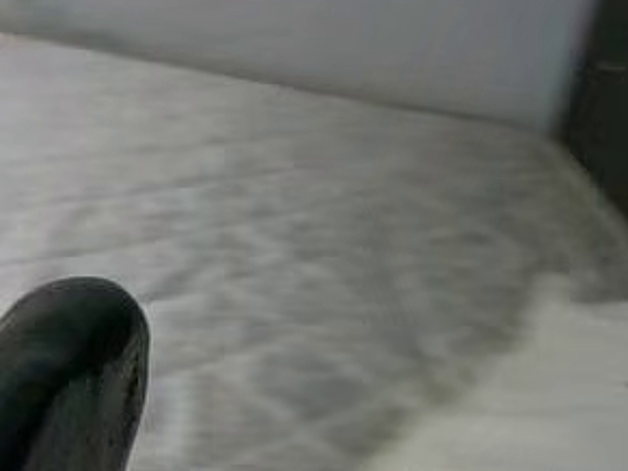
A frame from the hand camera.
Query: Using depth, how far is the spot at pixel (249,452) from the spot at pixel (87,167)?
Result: I get 48.1cm.
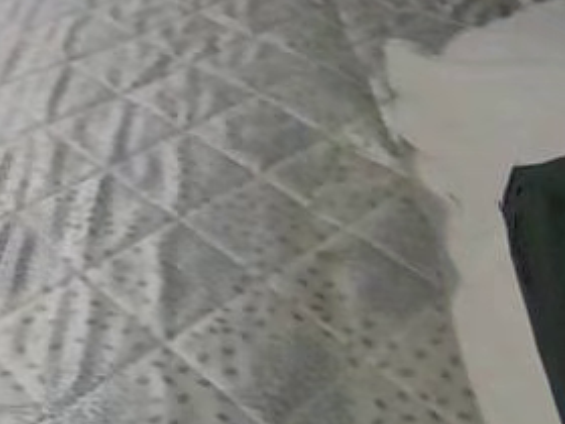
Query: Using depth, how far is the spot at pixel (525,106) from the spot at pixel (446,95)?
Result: I get 9.4cm.
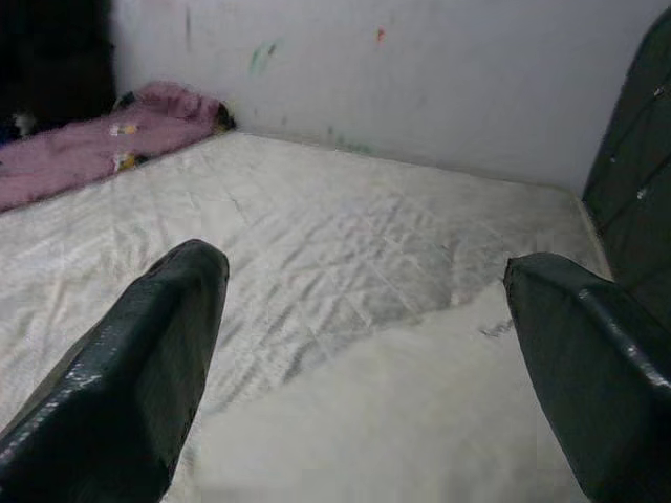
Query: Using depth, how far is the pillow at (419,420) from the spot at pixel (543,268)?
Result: I get 32.1cm.
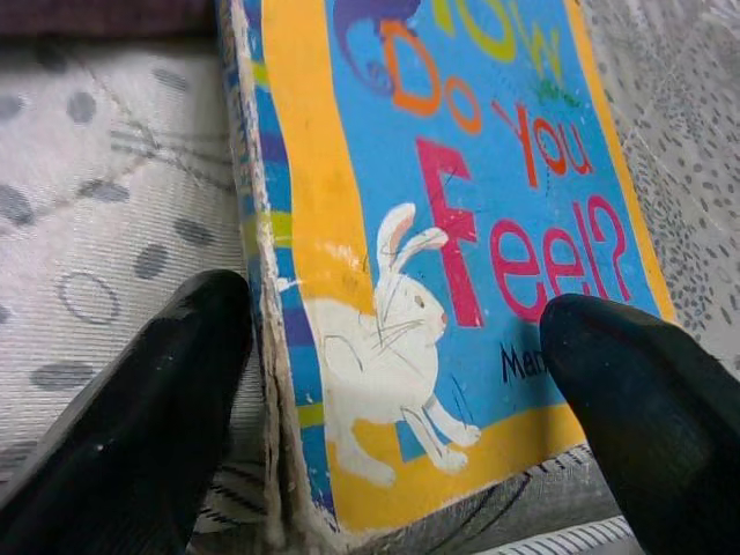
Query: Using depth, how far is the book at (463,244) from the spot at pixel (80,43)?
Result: I get 9.6cm.
